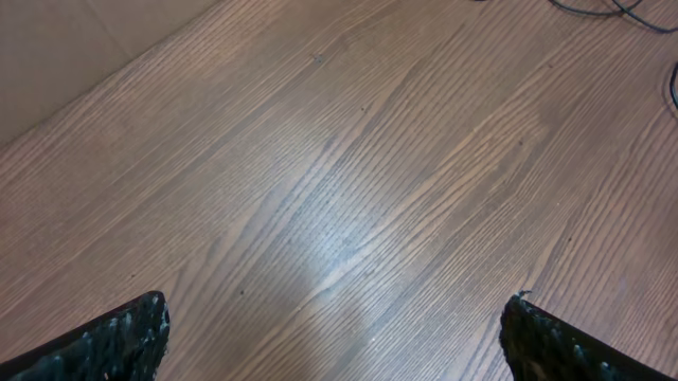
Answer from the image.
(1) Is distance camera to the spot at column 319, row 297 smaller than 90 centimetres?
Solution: yes
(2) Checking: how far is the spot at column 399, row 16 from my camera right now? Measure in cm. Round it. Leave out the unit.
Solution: 50
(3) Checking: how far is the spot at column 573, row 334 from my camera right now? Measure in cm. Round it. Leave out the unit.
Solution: 7
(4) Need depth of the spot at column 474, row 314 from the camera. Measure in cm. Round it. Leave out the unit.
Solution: 39
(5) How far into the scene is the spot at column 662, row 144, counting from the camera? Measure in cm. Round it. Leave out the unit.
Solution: 47
